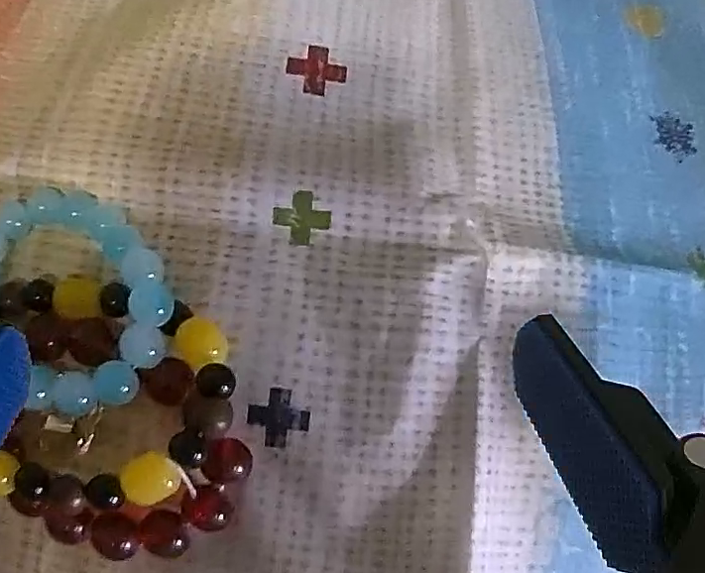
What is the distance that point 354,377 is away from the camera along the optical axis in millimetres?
160

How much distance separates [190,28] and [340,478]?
0.153 metres

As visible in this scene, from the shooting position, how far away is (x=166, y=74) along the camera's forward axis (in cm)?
18.3

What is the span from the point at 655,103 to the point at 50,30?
0.232m

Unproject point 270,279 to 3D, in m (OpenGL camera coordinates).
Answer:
(-0.022, 0.002, -0.166)

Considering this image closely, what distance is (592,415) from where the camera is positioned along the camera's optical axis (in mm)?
90

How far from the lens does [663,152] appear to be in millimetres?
202

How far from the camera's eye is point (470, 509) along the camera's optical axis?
152mm

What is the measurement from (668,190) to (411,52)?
0.346 ft

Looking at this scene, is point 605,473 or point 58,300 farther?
point 58,300

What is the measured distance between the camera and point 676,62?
22.1cm

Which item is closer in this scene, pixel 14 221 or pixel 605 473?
pixel 605 473

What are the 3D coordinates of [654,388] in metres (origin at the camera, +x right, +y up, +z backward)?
(0.092, -0.035, -0.169)

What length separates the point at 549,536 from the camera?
15.2cm

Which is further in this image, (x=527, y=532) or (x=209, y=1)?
(x=209, y=1)

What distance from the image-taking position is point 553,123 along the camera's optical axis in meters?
0.197

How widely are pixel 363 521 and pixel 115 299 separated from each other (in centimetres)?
8.8

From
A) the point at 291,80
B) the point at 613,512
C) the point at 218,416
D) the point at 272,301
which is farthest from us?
the point at 291,80

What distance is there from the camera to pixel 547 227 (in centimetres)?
18.2

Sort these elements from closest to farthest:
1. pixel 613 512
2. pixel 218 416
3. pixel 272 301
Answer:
1. pixel 613 512
2. pixel 218 416
3. pixel 272 301

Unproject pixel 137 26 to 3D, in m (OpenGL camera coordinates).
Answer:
(-0.075, 0.090, -0.189)

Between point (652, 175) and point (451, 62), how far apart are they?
84 mm

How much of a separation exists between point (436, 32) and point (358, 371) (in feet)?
0.405
